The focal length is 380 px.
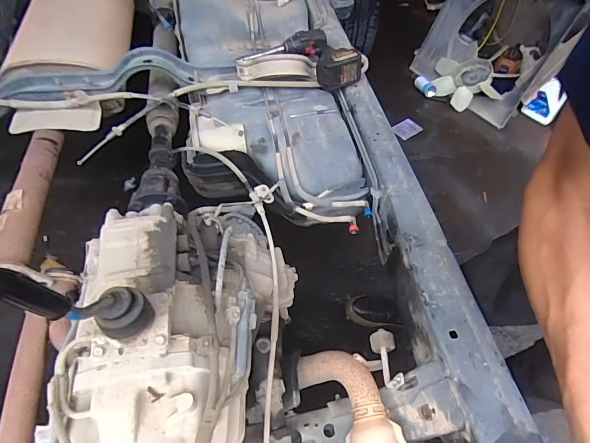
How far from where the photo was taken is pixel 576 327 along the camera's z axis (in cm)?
27.3

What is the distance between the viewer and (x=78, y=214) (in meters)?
1.462

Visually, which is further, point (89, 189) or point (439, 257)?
point (89, 189)

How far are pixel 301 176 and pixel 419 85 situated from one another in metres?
1.585

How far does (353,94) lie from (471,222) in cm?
83.0

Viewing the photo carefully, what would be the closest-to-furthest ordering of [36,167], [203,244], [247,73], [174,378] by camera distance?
[174,378], [203,244], [36,167], [247,73]

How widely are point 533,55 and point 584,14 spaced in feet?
1.163

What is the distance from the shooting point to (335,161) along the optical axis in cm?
94.1

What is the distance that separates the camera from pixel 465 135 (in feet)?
6.119

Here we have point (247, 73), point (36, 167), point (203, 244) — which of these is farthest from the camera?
point (247, 73)

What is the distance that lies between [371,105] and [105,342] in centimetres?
87.0

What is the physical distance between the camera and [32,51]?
4.178 feet

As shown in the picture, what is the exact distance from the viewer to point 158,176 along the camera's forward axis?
2.684ft

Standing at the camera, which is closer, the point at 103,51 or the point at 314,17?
the point at 314,17

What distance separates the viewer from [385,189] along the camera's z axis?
34.68 inches

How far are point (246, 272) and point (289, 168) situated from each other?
1.127 feet

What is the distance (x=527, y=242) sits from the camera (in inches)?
12.69

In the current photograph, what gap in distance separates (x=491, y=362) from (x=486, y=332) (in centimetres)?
5.4

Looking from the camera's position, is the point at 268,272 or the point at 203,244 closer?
the point at 203,244

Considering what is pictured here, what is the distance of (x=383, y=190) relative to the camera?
35.16 inches

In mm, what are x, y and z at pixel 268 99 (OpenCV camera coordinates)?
(-74, -350, 1099)

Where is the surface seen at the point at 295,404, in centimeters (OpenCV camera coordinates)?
(0.4, 36.2, 74.9)

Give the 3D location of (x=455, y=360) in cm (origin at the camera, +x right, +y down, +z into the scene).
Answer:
(28.3, 24.4, 64.0)
